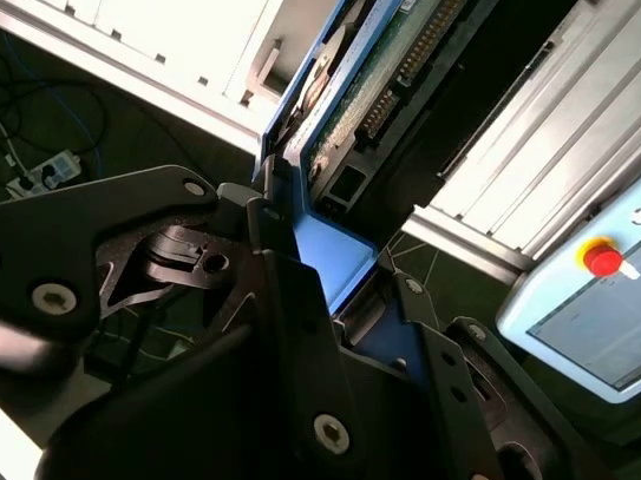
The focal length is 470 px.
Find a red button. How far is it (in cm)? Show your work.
Location: (602, 260)
Edges: (590, 247), (616, 273)
Size in the image = sqrt((616 - 590)^2 + (273 - 247)^2) = 37 px
True size ≈ 3.2 cm
Depth = focal length * true size / size in the image = 470 * 3.2 / 37 = 40.6 cm
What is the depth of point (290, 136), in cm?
19.2
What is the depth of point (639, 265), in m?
0.454
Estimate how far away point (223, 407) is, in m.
0.070
